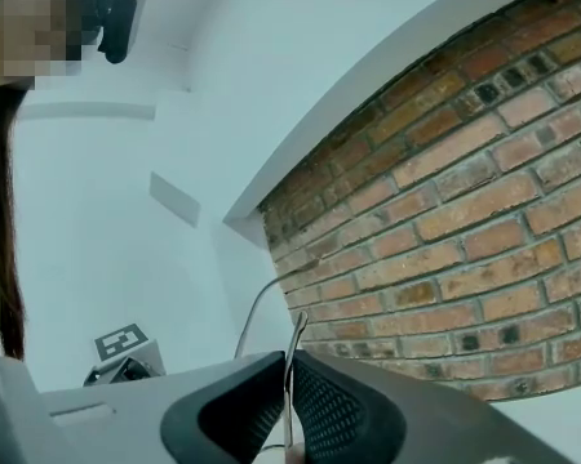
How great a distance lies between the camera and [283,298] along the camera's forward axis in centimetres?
68.0

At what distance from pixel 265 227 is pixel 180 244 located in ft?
1.04

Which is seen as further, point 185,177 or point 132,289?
point 185,177

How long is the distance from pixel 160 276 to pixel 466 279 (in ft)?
2.54

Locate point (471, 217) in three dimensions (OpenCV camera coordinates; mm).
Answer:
(324, -36, 276)

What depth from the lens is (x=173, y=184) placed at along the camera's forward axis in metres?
0.63

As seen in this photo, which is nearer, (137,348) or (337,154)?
(137,348)

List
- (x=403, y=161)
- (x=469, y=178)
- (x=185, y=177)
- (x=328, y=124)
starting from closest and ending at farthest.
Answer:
1. (x=469, y=178)
2. (x=403, y=161)
3. (x=328, y=124)
4. (x=185, y=177)

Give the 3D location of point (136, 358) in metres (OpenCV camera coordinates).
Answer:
(-0.154, 0.120, 0.137)

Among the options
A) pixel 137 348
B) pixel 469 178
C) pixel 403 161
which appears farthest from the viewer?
pixel 403 161

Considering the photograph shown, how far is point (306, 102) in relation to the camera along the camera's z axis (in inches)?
14.33

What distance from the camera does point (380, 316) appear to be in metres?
0.40

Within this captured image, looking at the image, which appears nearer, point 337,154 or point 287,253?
point 337,154

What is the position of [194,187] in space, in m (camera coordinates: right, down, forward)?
(-0.356, -0.171, 0.685)

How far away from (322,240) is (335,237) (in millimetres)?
45

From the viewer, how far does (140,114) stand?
2.376 feet

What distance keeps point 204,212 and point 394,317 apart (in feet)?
2.24

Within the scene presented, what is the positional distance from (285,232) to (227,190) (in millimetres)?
237

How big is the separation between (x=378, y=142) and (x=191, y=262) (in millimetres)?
635

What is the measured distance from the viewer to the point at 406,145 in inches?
14.41

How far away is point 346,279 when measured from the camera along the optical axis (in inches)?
18.81

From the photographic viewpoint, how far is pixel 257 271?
2.245ft

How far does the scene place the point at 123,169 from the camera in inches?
23.68
